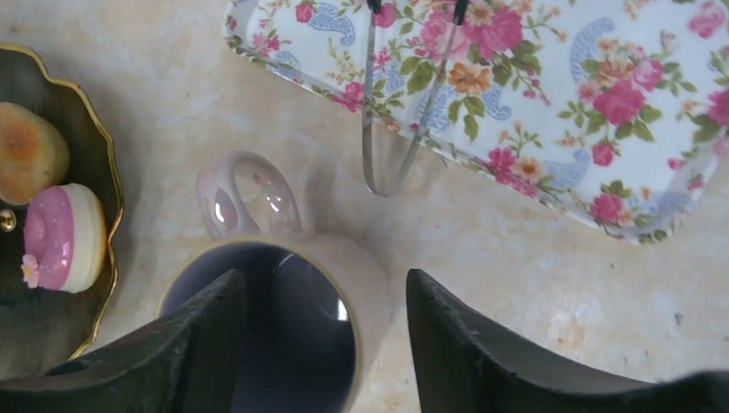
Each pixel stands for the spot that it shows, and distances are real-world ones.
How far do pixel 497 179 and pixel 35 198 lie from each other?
28.2 cm

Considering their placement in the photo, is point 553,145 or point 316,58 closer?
point 553,145

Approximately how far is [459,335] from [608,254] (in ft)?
0.709

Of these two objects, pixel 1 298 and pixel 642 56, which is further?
pixel 1 298

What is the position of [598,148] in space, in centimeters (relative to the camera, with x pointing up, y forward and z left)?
(3.3, 27.1, -13.4)

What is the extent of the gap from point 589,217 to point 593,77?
0.082m

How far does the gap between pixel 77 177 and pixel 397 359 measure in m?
0.253

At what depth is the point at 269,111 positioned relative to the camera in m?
0.304

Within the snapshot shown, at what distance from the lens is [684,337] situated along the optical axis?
0.861 feet

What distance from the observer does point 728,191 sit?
26.3 centimetres

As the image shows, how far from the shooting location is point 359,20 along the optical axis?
0.961ft

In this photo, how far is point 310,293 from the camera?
0.940 ft

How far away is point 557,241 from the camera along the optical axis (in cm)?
27.4

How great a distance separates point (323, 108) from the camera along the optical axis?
29.9 centimetres

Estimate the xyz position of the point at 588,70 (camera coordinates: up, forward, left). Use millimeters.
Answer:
(79, 273, -130)

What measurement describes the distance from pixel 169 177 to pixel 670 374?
0.332 meters

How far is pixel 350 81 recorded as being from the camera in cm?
29.3

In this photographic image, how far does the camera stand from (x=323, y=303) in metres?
0.285

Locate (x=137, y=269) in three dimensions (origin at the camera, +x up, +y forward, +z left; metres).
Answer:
(-0.044, 0.313, 0.161)

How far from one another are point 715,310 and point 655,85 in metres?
0.130

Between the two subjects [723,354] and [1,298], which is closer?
[723,354]
